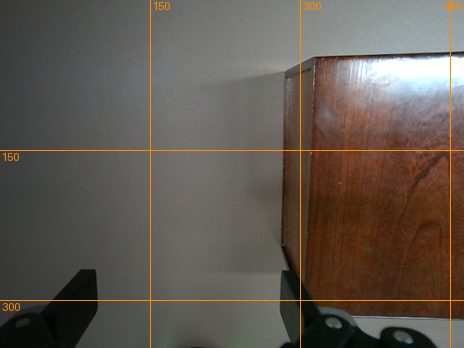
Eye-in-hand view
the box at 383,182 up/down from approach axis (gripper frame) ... 2.7 cm up
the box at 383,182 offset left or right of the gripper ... 22.7 cm to the right
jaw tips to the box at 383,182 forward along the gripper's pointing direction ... 22.5 cm
